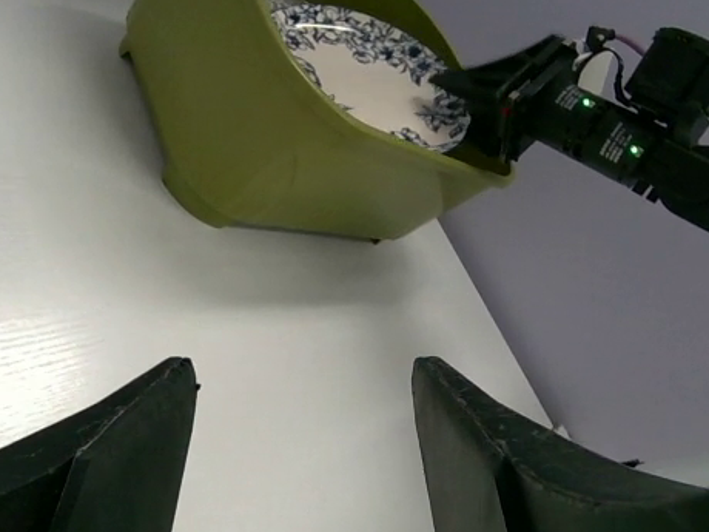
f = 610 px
[request] Where in the image can you see an olive-green plastic bin? Answer "can't see it" if you can't see it.
[reply] 259,139
[request] what is distance of the surface at 60,393 to the camera
Tell me briefly.
[reply] The surface at 60,393 appears at a camera distance of 335mm.
